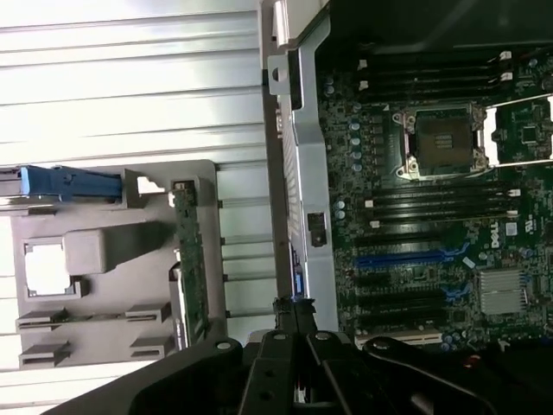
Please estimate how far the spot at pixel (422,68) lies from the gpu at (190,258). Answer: Roughly 11.6 in.
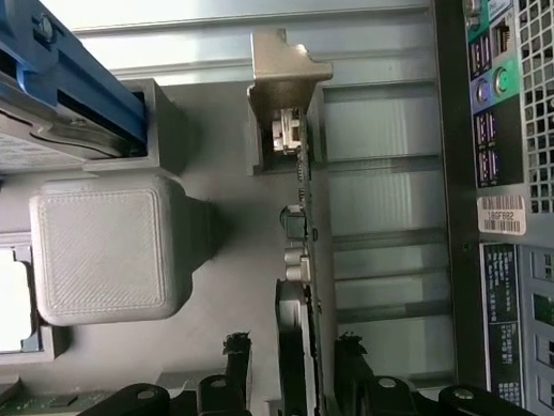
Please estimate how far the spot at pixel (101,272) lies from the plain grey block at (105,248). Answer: Roughly 0.2 in.
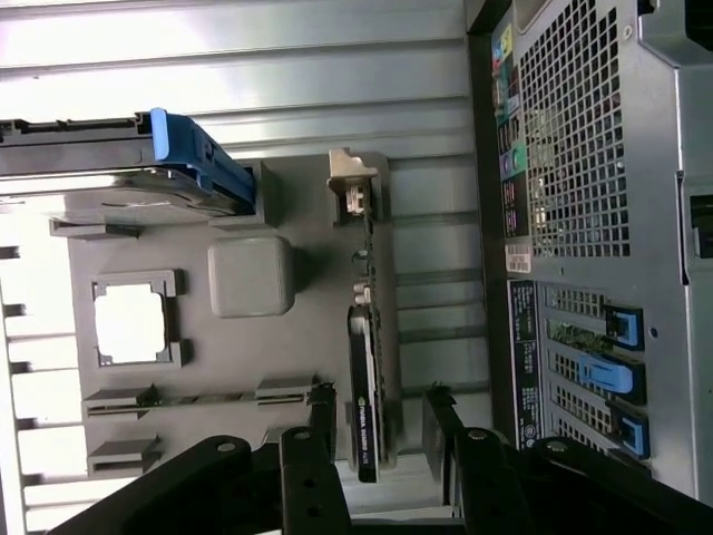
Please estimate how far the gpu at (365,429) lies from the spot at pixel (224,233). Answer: Roughly 6.1 in.
